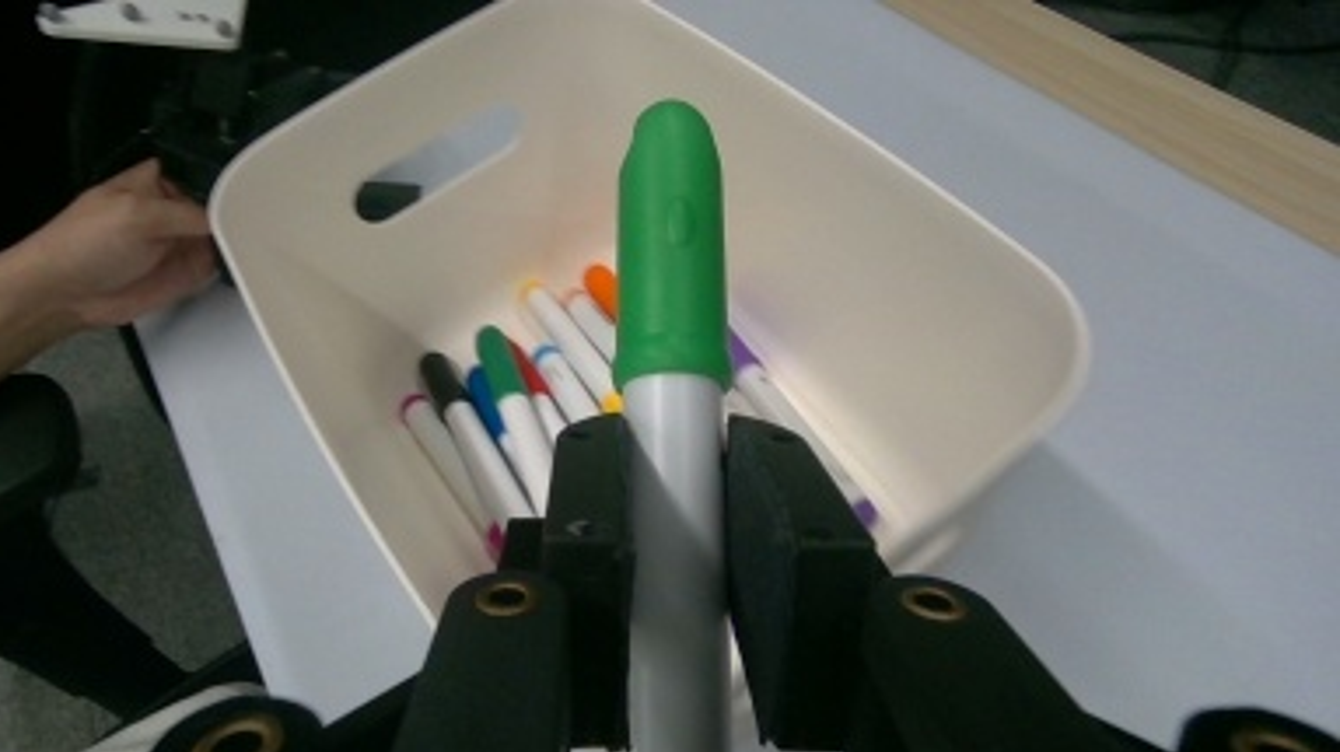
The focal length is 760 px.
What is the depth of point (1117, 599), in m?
0.281
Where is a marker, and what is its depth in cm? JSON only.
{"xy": [491, 344], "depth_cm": 36.0}
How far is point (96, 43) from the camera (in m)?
0.347
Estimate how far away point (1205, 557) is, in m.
0.282
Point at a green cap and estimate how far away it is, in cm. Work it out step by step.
Pixel: (673, 260)
Edge pixels: (621, 244), (722, 244)
Span in pixels = 722 - 621 = 101 px
Physical span: about 1.6 cm
Distance = focal length * physical span / span in pixels = 760 * 1.6 / 101 = 12.0 cm
